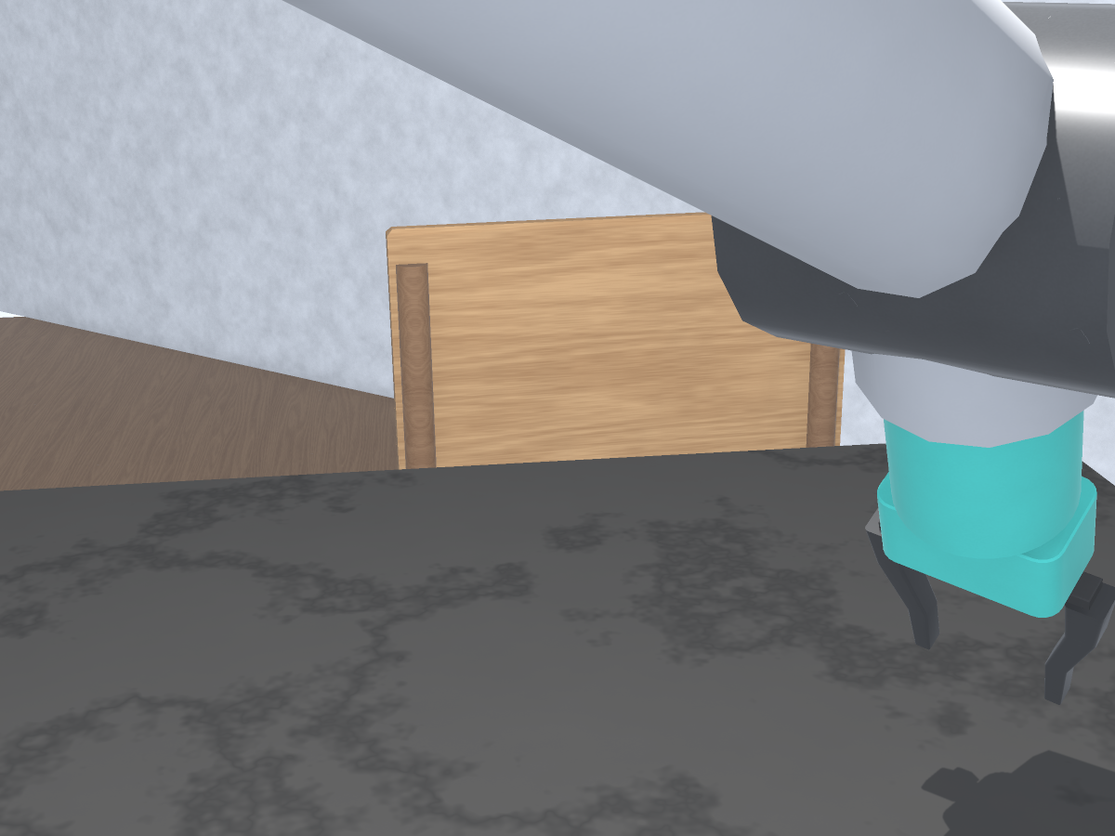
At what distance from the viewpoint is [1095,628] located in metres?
0.535

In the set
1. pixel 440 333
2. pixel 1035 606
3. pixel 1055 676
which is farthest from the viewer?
pixel 440 333

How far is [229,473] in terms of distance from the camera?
10.102 feet

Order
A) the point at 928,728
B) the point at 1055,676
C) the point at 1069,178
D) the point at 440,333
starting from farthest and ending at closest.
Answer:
the point at 440,333
the point at 928,728
the point at 1055,676
the point at 1069,178

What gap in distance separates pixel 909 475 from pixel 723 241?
12.2 cm

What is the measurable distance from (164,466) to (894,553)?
2.748 m

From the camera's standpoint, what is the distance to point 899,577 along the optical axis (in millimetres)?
593

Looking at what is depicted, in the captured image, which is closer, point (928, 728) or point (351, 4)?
point (351, 4)

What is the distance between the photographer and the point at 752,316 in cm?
44.8

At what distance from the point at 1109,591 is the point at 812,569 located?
36.3 cm

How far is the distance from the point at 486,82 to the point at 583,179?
2824 mm

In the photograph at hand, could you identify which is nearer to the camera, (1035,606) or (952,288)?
(952,288)

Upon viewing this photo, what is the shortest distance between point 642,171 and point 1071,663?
1.126 feet

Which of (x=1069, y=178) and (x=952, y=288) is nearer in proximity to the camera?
(x=1069, y=178)

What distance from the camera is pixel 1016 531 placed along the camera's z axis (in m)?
0.495

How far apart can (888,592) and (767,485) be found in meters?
0.182

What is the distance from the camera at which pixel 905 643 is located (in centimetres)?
80.2

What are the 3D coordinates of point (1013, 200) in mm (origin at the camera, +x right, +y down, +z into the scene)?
(115, -55, 363)

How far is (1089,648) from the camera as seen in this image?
54.8 centimetres

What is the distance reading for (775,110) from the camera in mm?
289

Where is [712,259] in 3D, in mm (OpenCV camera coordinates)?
(139, -142, 1298)

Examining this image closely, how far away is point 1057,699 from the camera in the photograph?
23.19 inches

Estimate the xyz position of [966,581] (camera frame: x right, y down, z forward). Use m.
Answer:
(0.153, 0.061, 0.538)
